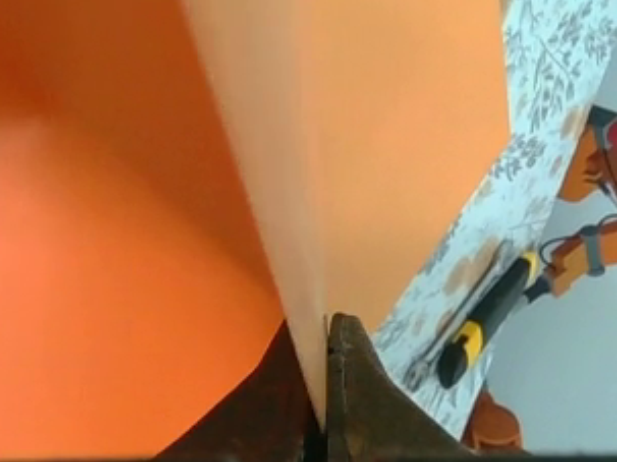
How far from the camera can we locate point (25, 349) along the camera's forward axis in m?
0.241

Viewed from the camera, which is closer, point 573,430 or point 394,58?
point 394,58

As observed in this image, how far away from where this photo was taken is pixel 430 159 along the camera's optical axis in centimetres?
46.3

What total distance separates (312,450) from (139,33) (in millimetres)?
146

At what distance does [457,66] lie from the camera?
44.1 cm

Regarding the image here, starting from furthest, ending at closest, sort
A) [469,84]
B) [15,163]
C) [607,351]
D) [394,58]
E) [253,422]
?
[607,351] > [469,84] > [394,58] > [15,163] > [253,422]

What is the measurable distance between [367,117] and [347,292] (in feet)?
0.350

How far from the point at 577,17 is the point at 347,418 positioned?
21.17 inches

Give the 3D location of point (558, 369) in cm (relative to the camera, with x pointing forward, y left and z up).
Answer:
(77.0, -24.3, -13.4)

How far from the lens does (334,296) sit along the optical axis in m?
0.435

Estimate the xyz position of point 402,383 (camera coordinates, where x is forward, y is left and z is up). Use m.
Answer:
(0.571, -0.067, -0.109)

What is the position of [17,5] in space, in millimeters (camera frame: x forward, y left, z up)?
(198, 72, 56)

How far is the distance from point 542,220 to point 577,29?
0.590 ft

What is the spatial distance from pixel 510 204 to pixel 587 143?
0.191 metres

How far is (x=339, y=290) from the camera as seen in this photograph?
0.434 meters

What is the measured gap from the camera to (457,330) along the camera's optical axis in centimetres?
61.1

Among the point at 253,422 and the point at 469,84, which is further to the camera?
the point at 469,84

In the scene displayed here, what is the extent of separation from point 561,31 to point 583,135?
0.733 ft

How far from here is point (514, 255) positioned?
663 mm

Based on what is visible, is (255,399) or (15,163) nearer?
(255,399)

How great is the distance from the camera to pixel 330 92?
0.353m

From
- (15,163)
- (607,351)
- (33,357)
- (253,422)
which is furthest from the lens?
(607,351)

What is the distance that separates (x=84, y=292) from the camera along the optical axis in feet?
0.782
